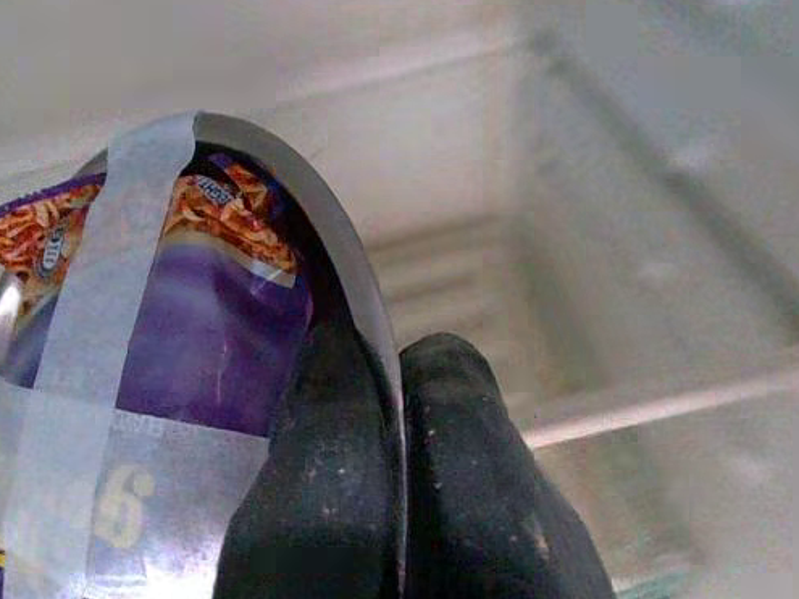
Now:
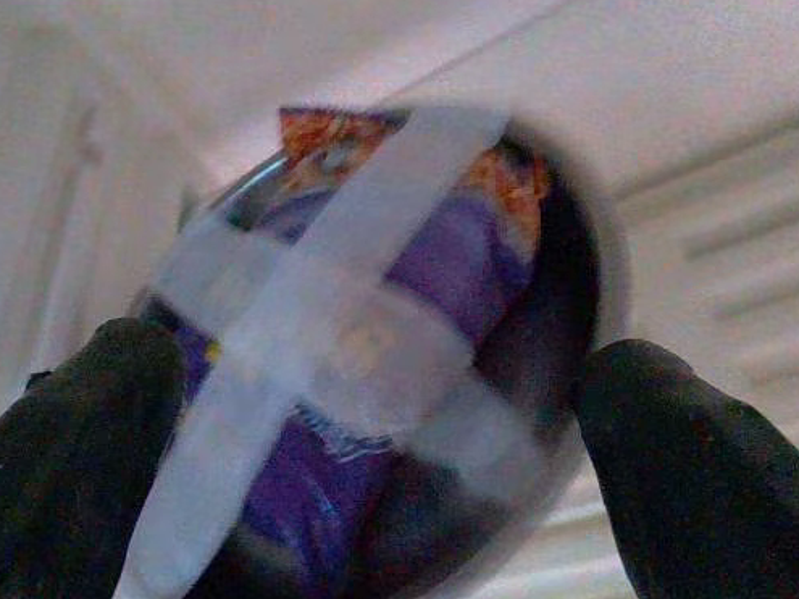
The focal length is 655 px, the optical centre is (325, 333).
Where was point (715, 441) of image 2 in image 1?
on the gripper
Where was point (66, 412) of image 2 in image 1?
on the gripper
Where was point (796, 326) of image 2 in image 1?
hidden
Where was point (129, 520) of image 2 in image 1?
on the gripper
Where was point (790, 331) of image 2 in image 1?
hidden
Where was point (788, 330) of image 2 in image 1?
hidden
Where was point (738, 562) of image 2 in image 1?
on the gripper
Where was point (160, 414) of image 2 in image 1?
on the gripper
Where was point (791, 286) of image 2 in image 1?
hidden
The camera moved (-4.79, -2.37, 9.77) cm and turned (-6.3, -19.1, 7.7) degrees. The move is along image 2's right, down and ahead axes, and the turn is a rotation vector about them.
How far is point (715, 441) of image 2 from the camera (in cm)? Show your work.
Same point in image 1: it moves with the camera, so can't triangulate
Estimated depth ≈ 7.0 cm
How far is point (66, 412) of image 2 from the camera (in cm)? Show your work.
Same point in image 1: it moves with the camera, so can't triangulate
Estimated depth ≈ 7.1 cm
